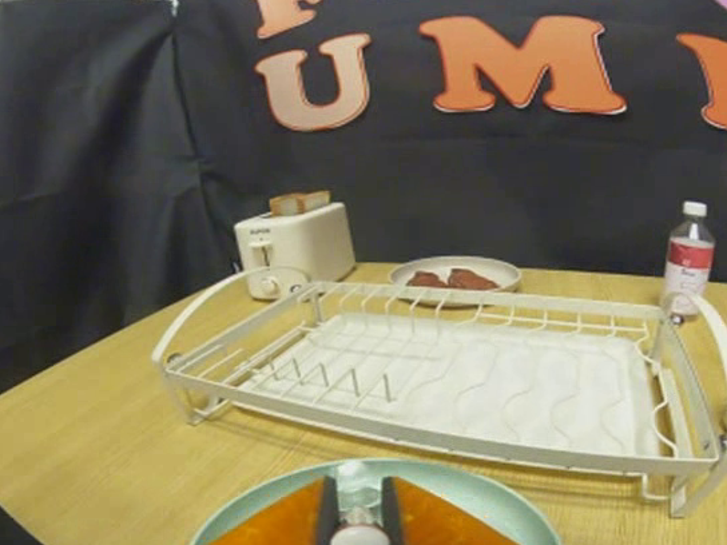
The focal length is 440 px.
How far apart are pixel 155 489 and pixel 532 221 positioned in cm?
72.4

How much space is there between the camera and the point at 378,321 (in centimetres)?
57.4

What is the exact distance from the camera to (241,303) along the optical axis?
742 mm

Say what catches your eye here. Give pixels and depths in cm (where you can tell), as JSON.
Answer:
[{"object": "small pale spoon", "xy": [358, 537]}, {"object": "pale green plate", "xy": [515, 502]}, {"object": "cream toaster", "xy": [294, 242], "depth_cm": 64.2}, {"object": "white dish rack", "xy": [468, 382], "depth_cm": 39.5}, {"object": "water bottle", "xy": [688, 259]}]

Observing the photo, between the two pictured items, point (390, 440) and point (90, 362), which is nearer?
point (390, 440)

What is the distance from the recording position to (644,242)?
0.649 metres

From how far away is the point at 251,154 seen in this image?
3.263 feet

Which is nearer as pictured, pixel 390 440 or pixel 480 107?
pixel 390 440

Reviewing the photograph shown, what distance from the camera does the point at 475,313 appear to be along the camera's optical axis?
0.580 m

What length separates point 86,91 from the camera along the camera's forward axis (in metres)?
0.850

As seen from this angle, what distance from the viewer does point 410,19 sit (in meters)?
0.708

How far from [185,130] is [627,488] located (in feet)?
4.172

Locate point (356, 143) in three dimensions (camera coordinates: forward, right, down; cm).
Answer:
(85.8, -1.3, -30.3)

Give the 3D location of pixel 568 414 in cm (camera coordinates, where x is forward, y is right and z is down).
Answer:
(32.1, 17.5, 13.0)

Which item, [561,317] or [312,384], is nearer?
[312,384]

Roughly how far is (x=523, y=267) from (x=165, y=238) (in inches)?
34.20

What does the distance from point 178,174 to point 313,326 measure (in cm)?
79.2

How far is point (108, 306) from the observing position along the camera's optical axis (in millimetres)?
961
